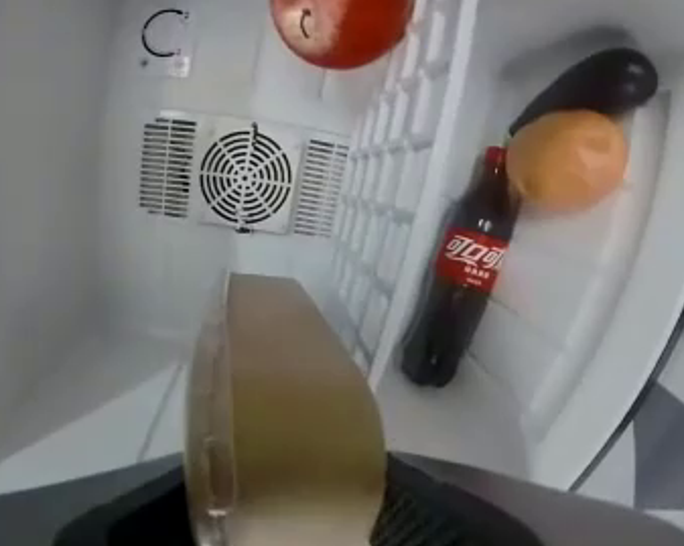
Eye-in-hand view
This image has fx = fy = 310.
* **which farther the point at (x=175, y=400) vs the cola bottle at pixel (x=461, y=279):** The cola bottle at pixel (x=461, y=279).
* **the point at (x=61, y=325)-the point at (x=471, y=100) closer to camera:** The point at (x=61, y=325).
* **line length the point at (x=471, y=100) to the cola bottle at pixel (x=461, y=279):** 169 millimeters.
